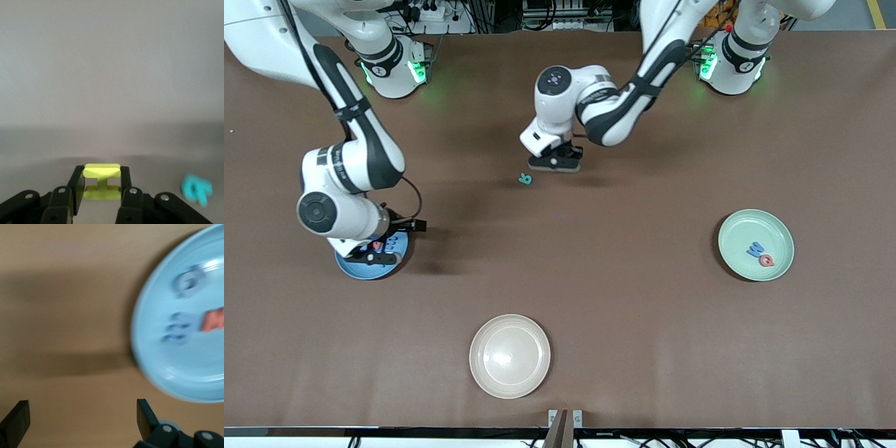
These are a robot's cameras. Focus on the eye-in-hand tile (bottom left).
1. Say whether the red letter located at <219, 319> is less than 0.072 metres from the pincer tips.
no
